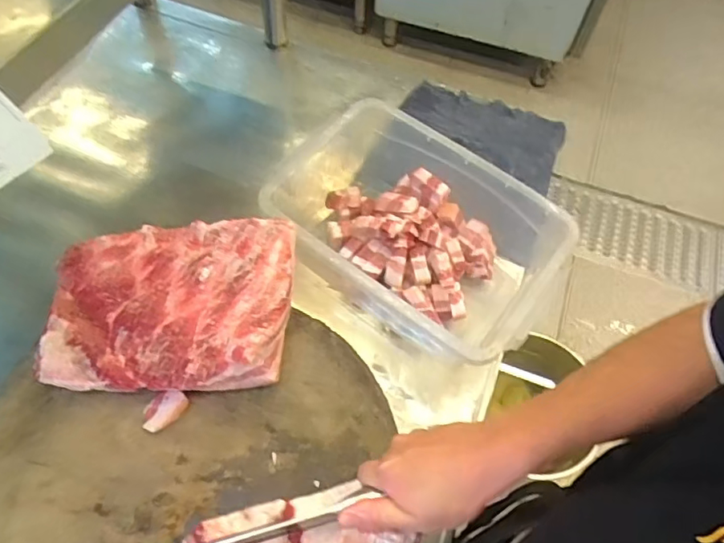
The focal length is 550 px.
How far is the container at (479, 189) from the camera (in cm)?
66.0
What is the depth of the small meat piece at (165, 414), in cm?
51.8
